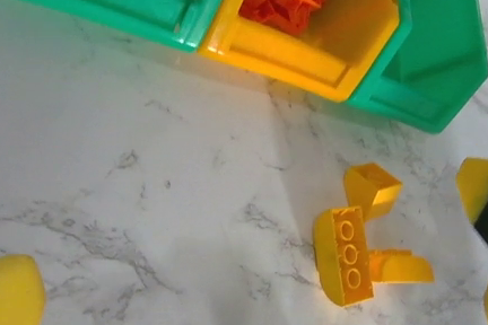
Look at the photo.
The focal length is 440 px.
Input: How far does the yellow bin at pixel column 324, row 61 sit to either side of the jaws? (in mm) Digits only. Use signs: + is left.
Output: -38
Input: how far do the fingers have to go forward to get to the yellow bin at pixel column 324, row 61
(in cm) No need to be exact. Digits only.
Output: 21
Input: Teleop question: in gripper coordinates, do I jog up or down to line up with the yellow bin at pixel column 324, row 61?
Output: down
